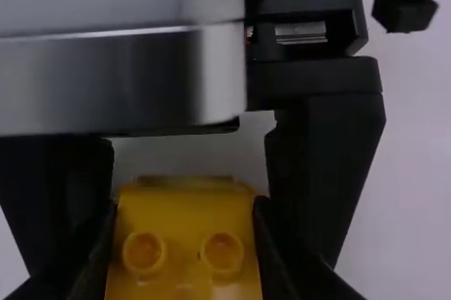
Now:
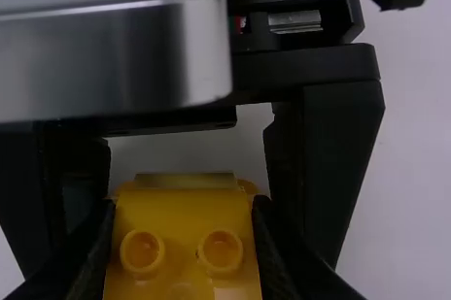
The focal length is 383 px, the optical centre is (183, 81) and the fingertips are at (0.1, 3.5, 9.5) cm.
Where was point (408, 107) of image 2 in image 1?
[407, 113]
